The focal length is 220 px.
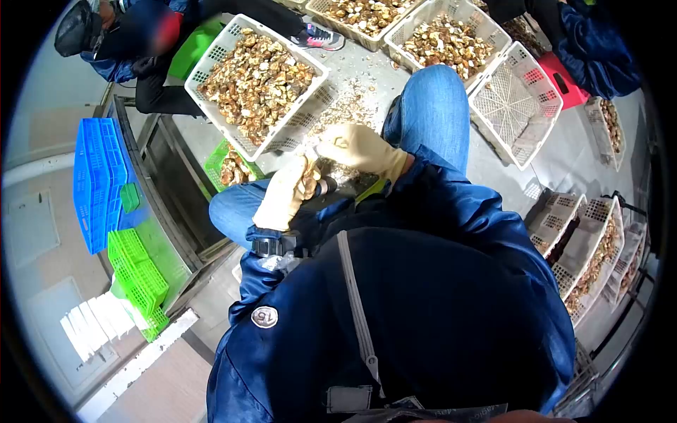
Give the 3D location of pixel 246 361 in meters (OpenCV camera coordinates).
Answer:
(-0.083, 0.151, 0.155)

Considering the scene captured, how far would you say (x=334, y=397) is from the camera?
10.3cm

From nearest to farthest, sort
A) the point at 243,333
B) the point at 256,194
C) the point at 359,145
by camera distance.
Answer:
the point at 243,333
the point at 359,145
the point at 256,194

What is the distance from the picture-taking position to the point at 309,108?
2.203ft

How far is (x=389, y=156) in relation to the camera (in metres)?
0.31

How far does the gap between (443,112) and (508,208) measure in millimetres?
690

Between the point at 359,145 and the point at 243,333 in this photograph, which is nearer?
the point at 243,333

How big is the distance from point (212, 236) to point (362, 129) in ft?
3.62

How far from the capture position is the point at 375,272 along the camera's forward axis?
188 millimetres

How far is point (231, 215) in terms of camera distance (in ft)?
1.60

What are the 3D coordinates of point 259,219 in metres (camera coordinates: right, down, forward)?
(-0.133, 0.028, 0.377)

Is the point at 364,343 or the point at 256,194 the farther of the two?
the point at 256,194

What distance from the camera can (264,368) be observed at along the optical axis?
0.490ft

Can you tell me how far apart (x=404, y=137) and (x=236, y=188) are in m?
0.42

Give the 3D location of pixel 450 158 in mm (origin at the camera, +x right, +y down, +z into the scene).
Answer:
(219, -85, 356)

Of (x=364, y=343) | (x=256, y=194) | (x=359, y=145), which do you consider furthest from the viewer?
(x=256, y=194)

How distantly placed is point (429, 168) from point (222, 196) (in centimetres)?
46.7

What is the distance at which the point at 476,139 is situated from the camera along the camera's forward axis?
73.4cm

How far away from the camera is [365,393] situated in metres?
0.10

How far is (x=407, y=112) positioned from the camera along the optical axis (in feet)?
1.28

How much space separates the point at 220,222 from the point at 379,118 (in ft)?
2.22

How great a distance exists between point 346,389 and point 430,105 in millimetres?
412
